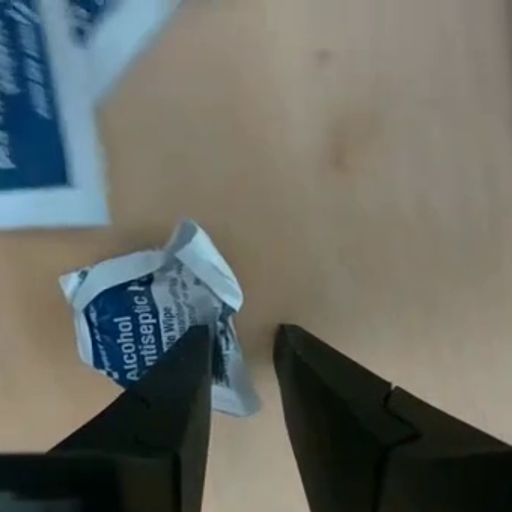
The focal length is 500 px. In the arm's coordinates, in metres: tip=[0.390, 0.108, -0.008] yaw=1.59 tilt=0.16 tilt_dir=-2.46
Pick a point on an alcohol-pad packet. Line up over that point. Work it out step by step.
Alcohol-pad packet: at (154, 292)
Spot straight below the gripper: (256, 351)
Error right in the picture ≈ -0.022 m
Error up in the picture ≈ 0.014 m
Picture right, in the arm's axes = (cos(yaw), sin(yaw)) = (cos(1.59), sin(1.59)) = (-0.019, 1.000)
Picture up, in the arm's axes = (-sin(yaw), cos(yaw)) = (-1.000, -0.019)
Move = error right · picture right + error up · picture up = -0.022 · (-0.019, 1.000) + 0.014 · (-1.000, -0.019) = (-0.014, -0.022) m
New position = tip + move = (0.390, 0.108) + (-0.014, -0.022) = (0.376, 0.086) m
Length of the move = √((-0.014)² + (-0.022)²) = 0.026 m
Lined up before moving (within 0.02 m)? 0.026 ≥ 0.02, so no
